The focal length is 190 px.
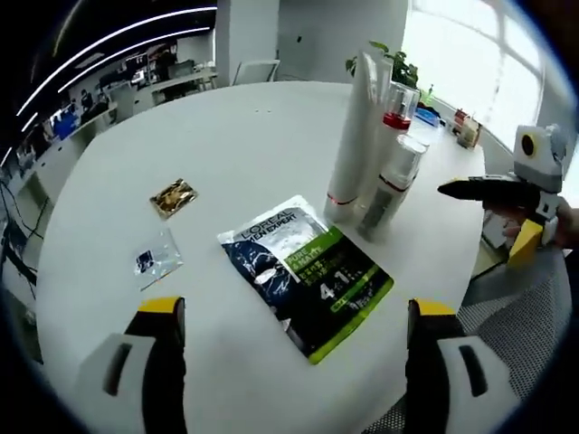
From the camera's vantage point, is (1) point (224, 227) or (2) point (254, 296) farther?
(1) point (224, 227)

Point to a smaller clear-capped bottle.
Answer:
[384,194]

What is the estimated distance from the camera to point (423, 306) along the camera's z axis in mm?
78

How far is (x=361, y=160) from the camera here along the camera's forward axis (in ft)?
0.540

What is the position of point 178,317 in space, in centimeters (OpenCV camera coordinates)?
(-5.9, 5.2, 7.5)

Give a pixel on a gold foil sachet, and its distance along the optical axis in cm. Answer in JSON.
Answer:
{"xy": [173, 196], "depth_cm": 23.6}

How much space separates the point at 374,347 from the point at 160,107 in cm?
107.4

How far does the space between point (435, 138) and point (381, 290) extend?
2.499ft

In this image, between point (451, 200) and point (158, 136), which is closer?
point (451, 200)

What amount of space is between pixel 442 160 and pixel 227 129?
0.609 m

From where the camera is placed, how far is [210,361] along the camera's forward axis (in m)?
0.116

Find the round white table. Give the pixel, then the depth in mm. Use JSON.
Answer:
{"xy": [235, 136], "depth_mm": 371}

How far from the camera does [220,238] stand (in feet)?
0.659

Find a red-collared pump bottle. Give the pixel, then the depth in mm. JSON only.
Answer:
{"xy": [390, 136], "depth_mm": 163}

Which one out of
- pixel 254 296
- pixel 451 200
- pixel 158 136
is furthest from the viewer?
pixel 158 136

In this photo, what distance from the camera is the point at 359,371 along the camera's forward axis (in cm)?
11.8

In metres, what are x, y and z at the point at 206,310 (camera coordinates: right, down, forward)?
(-0.079, 0.086, 0.147)

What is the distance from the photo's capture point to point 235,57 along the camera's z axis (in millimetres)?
1801

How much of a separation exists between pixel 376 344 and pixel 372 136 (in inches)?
7.53

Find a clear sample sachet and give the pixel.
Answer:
(156, 258)

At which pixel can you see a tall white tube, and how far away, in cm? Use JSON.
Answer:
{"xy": [354, 136], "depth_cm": 14.4}

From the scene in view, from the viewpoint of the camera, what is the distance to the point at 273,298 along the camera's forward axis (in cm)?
15.9

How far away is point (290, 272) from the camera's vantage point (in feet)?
0.583
